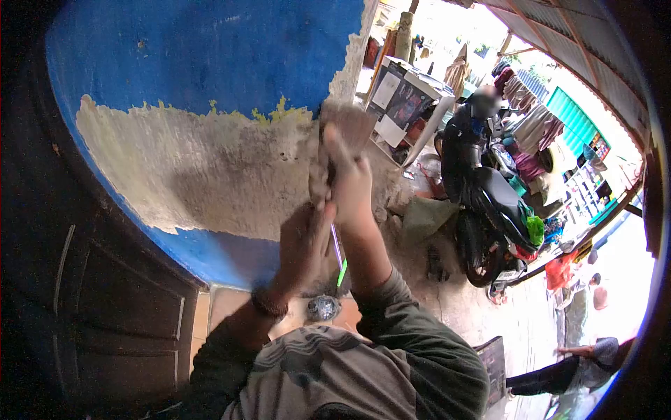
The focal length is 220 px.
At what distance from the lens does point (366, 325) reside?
315mm

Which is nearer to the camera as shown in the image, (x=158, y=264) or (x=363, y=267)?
(x=363, y=267)

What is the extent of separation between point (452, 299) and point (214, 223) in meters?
1.74

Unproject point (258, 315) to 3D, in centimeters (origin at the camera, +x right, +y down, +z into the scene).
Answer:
(-10.3, 15.9, 26.3)

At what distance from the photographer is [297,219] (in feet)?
0.85

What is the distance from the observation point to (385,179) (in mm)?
2044

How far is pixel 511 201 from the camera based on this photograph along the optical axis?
1005 millimetres

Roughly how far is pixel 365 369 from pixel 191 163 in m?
0.41

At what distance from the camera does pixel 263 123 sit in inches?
10.52

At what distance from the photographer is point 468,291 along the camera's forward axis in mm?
1486

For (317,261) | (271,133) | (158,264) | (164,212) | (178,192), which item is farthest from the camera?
(158,264)

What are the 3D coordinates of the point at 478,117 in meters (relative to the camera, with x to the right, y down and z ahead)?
(1.242, -0.714, 1.397)

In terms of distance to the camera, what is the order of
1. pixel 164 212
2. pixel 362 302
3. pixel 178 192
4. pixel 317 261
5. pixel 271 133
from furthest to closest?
pixel 164 212, pixel 178 192, pixel 362 302, pixel 271 133, pixel 317 261

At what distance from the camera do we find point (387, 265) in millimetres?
308

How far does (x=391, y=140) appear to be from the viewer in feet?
6.35

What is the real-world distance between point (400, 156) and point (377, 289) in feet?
6.57

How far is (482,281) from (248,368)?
1891 millimetres

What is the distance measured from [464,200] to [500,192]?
0.38 meters

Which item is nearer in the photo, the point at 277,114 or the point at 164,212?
the point at 277,114

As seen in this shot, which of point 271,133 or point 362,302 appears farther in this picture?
point 362,302

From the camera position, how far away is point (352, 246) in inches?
11.61

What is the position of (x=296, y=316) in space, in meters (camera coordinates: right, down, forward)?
(-0.207, 0.684, 1.158)

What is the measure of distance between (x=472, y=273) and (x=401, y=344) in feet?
5.72
